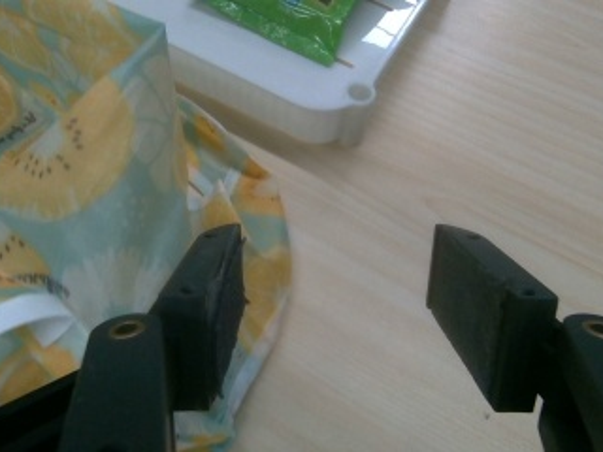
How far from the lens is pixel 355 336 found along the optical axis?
0.20 metres

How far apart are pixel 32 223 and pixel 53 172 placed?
16mm

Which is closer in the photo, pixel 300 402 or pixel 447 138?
pixel 300 402

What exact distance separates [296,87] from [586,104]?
0.19 metres

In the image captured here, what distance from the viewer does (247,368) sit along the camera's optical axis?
7.38 inches

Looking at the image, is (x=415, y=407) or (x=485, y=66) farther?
(x=485, y=66)

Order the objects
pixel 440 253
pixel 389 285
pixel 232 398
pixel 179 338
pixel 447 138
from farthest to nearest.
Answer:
1. pixel 447 138
2. pixel 389 285
3. pixel 232 398
4. pixel 440 253
5. pixel 179 338

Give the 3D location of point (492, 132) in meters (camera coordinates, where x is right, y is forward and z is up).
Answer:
(0.119, 0.256, 0.058)

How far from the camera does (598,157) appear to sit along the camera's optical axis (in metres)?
0.25

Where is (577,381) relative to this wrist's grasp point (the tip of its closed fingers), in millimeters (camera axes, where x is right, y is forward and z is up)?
(34, -51, -17)

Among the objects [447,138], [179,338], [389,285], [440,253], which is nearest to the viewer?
[179,338]

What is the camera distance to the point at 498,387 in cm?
7.5

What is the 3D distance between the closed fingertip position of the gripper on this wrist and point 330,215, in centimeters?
11.6

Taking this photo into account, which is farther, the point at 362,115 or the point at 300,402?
the point at 362,115

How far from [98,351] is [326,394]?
0.485 ft

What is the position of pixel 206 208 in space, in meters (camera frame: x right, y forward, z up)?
(-0.048, 0.207, 0.009)

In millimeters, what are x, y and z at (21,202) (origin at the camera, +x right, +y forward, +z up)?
(-79, 114, 7)

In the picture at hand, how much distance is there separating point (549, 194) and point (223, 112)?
0.20 meters

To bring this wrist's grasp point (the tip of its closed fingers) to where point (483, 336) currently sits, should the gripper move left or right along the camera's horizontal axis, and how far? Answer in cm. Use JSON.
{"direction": "right", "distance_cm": 2.7}

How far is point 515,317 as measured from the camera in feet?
0.23

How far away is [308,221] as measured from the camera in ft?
0.74

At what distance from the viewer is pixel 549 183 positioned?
0.24 metres

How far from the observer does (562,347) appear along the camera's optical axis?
0.07 metres

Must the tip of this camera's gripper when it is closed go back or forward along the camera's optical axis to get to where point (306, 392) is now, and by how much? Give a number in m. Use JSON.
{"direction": "forward", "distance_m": 0.078}

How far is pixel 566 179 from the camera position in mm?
245

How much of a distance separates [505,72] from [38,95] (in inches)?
11.52

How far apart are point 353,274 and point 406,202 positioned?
0.05m
